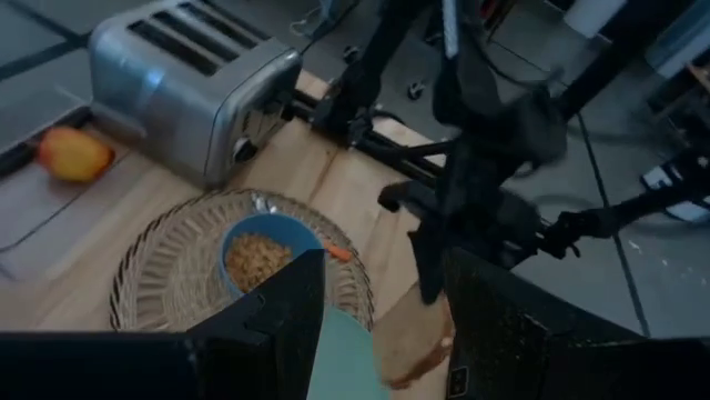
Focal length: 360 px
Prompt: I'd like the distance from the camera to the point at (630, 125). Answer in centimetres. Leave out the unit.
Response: 463.6

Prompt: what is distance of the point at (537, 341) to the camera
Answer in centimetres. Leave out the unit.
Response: 6.2

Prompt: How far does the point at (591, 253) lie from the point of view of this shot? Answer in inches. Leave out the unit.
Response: 102.9

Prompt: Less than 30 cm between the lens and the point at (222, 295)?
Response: no

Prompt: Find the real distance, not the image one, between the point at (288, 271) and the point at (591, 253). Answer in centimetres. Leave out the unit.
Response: 308.8

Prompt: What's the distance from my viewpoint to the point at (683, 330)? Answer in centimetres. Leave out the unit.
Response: 252.8

